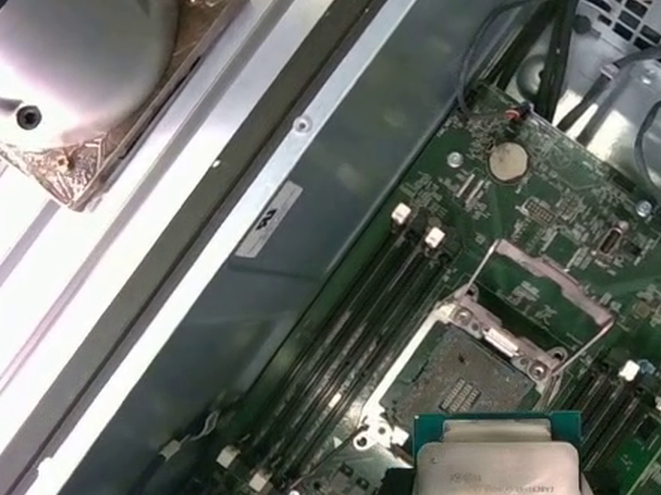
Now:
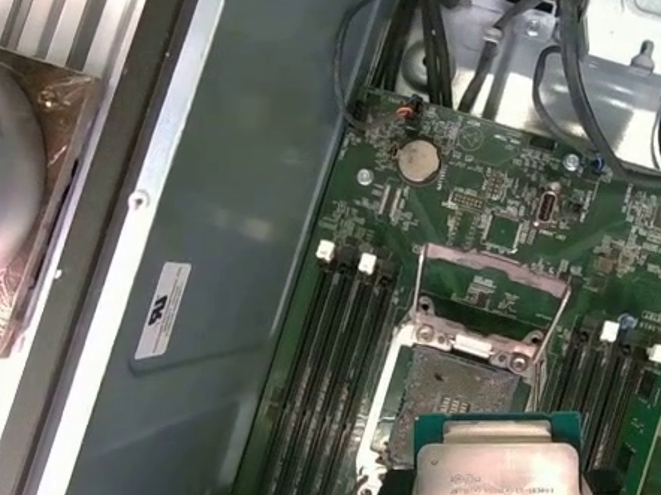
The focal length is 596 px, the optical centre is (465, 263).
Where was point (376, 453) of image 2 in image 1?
[382, 408]
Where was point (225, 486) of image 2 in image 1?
[239, 392]
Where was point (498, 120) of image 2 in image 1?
[590, 148]
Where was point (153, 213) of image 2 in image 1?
[311, 138]
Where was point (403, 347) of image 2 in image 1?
[438, 322]
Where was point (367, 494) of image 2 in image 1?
[362, 442]
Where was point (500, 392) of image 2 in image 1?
[511, 391]
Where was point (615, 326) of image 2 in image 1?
[635, 368]
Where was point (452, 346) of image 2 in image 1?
[483, 336]
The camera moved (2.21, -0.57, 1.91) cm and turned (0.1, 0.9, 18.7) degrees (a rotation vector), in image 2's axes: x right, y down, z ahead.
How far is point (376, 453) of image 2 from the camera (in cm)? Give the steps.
Same point in image 1: (382, 408)
Lens distortion: small
Corrected for the turn = (382, 408) rotated by (-0.1, -0.9, -18.7) degrees = (424, 430)
Shift in x = 424 − 376 = 48 px
Pixels from centre = 424 − 465 = -41 px
Depth = (focal length × move right − pixels from centre × move ahead) ÷ shift = (596 × 2.21 − (-41) × 1.91) ÷ 48 = (1317.16 − (-78.31)) ÷ 48 = 1395.47 ÷ 48 = 29.1 cm
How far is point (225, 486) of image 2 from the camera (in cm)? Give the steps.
Same point in image 1: (239, 392)
Lens distortion: small
Corrected for the turn = (239, 392) rotated by (-0.1, -0.9, -18.7) degrees = (282, 461)
Shift in x = 282 − 225 = 57 px
Pixels from centre = 282 − 465 = -183 px
Depth = (focal length × move right − pixels from centre × move ahead) ÷ shift = (596 × 2.21 − (-183) × 1.91) ÷ 57 = (1317.16 − (-349.53)) ÷ 57 = 1666.69 ÷ 57 = 29.2 cm
